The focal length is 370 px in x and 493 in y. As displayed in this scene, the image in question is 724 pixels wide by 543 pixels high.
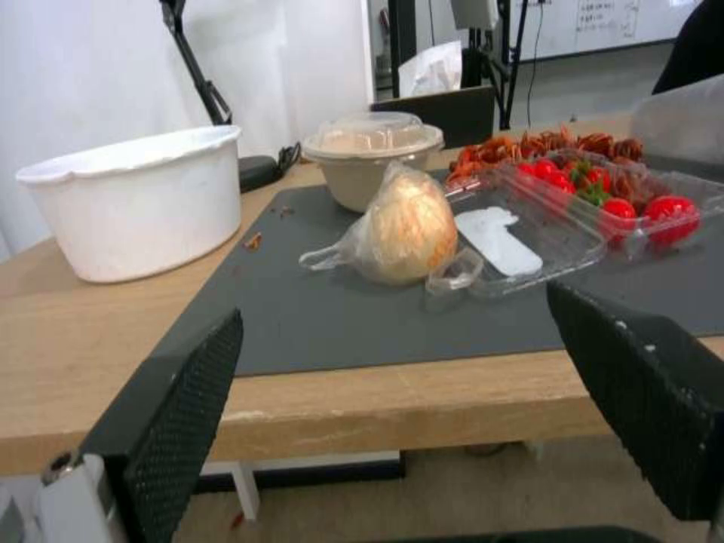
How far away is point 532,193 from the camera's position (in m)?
0.36

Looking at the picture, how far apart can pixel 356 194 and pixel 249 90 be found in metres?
0.48

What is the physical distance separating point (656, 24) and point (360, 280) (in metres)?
2.94

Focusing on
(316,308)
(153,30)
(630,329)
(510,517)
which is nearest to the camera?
(630,329)

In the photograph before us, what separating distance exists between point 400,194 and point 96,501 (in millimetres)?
250

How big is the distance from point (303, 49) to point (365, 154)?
0.44 meters

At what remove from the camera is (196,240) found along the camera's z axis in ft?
1.30

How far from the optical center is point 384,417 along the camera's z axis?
19.4 centimetres

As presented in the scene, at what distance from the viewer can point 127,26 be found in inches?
28.84

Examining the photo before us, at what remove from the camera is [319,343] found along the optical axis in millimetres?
249

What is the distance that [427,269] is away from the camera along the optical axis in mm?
285

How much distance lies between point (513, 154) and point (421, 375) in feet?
1.14

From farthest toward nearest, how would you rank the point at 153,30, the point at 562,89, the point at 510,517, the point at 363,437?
the point at 562,89
the point at 510,517
the point at 153,30
the point at 363,437

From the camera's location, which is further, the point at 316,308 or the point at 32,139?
the point at 32,139

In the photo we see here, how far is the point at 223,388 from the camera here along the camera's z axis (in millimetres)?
103

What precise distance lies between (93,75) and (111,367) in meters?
0.73

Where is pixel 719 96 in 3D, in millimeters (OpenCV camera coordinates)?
(375, -143, 380)

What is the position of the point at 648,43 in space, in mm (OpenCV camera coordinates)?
(1829, -1125, 2306)

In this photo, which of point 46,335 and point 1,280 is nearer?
point 46,335

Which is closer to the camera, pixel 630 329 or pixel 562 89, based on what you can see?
pixel 630 329

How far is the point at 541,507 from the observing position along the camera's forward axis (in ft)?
3.23

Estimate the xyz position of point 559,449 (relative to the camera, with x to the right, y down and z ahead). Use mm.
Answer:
(608, 397, 1120)

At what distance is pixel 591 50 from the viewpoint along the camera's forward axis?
231.6 cm
